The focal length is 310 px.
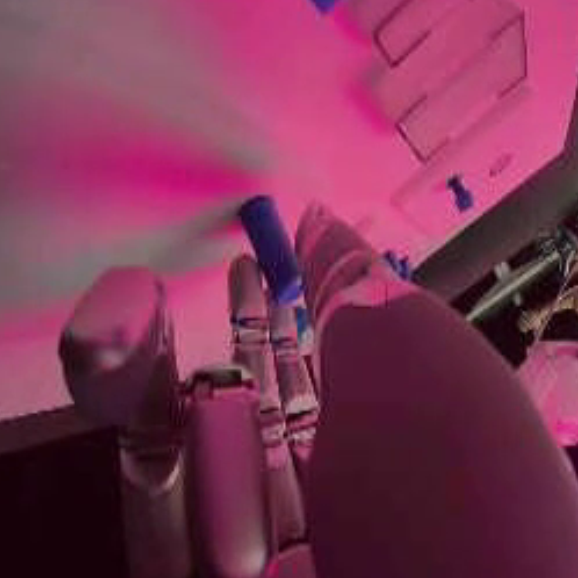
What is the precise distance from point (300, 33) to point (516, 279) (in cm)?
174.5

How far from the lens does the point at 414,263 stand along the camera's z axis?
32.7 cm

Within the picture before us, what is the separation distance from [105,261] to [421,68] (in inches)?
5.68

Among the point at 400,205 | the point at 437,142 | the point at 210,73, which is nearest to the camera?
the point at 210,73

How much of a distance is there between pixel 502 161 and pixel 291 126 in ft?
0.607

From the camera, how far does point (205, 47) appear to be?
9.1 cm

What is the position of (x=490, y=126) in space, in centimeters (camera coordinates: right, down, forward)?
(12.3, -9.0, 16.5)

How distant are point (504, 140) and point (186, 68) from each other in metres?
0.211

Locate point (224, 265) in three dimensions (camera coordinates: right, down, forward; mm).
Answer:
(-37, -11, 177)

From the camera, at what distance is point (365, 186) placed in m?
0.182

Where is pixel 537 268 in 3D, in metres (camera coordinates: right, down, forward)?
(1.287, -0.140, 1.300)

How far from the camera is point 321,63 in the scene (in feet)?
0.363

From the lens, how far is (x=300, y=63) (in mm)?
108

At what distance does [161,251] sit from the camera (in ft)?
0.474

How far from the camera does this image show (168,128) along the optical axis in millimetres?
106

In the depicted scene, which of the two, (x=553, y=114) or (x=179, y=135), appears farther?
(x=553, y=114)

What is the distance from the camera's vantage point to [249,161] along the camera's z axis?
0.133 metres

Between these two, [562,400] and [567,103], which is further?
[562,400]

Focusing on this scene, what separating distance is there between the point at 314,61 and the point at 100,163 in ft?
0.264

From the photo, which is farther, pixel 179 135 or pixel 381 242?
pixel 381 242

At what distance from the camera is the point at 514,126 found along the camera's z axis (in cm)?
17.7

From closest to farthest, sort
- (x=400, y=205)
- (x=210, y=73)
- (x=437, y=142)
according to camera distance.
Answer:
1. (x=210, y=73)
2. (x=437, y=142)
3. (x=400, y=205)

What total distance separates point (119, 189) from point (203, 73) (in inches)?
1.78
